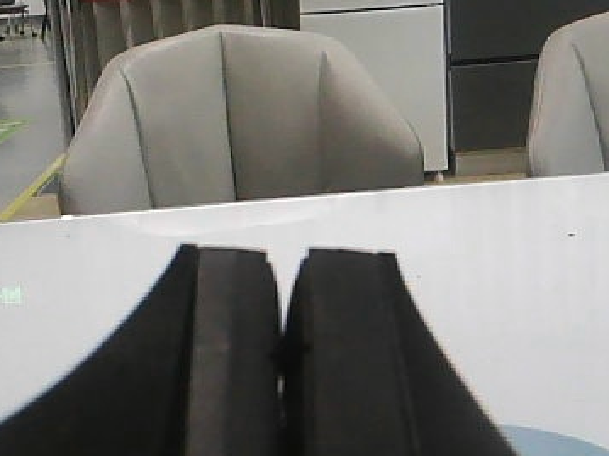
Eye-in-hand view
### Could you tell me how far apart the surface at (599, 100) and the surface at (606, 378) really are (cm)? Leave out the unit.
64.9

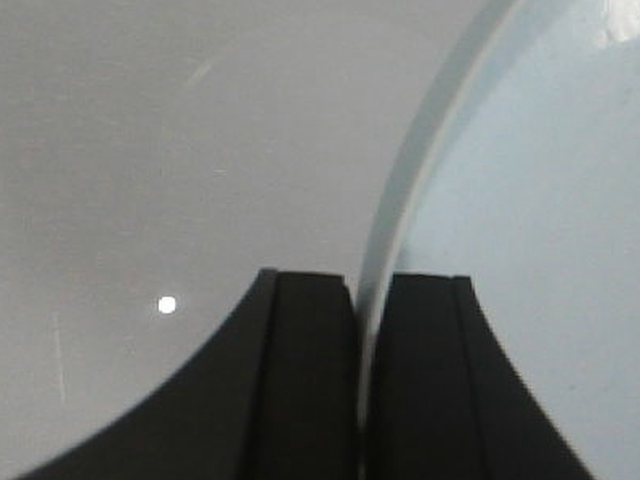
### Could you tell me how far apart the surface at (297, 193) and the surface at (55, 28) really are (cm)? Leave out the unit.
8.4

